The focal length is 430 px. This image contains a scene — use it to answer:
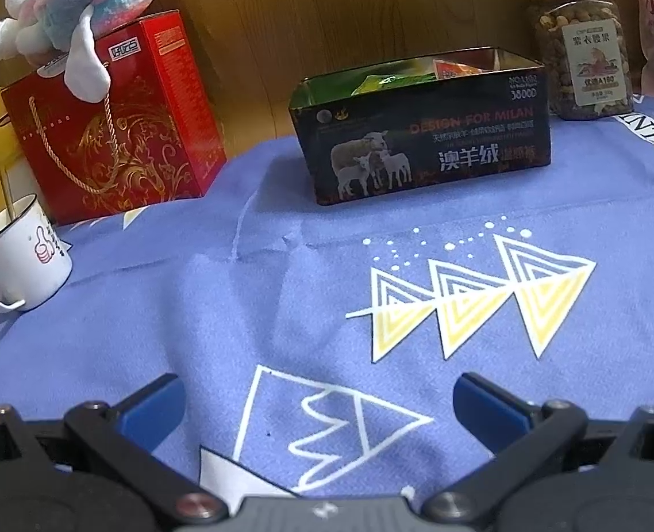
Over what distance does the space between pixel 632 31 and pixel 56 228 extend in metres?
0.742

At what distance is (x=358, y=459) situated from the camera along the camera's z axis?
0.168 m

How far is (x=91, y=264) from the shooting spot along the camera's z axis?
1.172ft

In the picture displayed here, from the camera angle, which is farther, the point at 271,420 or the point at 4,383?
the point at 4,383

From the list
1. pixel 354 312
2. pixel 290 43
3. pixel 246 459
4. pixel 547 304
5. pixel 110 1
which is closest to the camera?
pixel 246 459

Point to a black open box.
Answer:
[423, 136]

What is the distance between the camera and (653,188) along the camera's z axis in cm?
24.2

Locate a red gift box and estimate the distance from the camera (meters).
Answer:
(119, 118), 0.370 meters

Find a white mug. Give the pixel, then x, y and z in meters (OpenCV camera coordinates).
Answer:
[24,262], at (-0.270, -0.005, 0.313)

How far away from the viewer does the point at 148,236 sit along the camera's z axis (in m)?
0.365

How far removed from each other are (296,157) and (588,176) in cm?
27.1

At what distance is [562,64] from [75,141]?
1.673 feet

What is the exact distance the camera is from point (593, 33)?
1.026 feet

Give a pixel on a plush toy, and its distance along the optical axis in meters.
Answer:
(84, 9), 0.286 meters

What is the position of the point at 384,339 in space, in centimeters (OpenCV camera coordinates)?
(3.0, 3.7, 21.6)

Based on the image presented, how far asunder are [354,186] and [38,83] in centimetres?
34.7

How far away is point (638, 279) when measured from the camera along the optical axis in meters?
0.194

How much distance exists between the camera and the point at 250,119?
49.7cm

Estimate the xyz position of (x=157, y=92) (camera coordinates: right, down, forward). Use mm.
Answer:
(-158, -164, 356)

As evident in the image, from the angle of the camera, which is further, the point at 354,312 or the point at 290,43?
the point at 290,43

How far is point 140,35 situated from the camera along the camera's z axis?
0.323 metres
